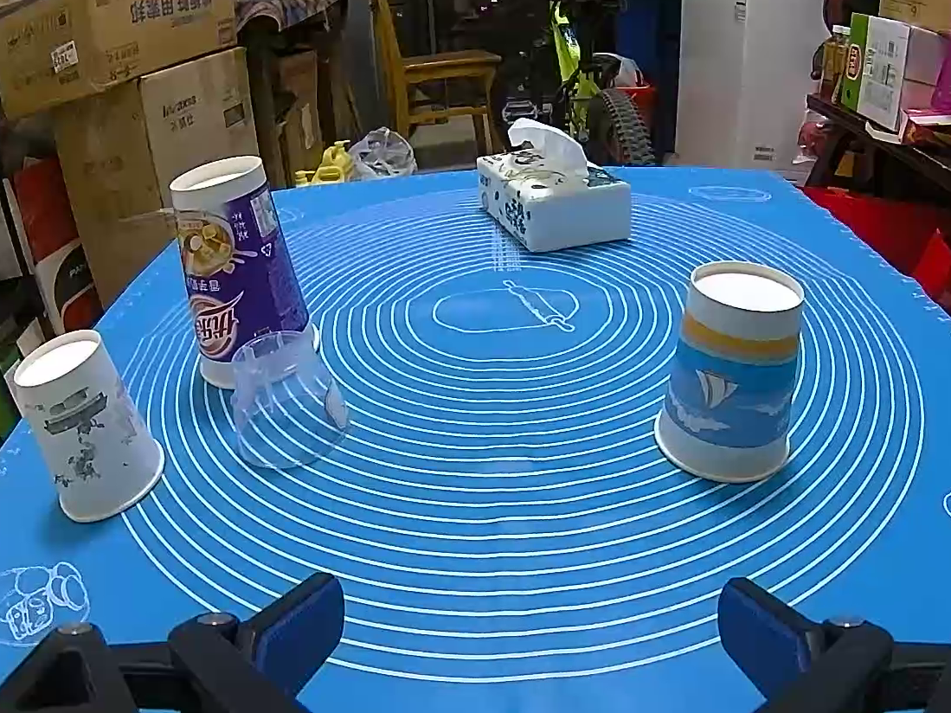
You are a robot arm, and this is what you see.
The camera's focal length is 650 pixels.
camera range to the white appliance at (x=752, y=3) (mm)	1236
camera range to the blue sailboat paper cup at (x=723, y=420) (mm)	274
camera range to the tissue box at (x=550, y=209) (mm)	472
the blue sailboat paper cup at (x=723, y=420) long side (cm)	10
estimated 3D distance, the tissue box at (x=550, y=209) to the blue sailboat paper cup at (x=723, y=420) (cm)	27
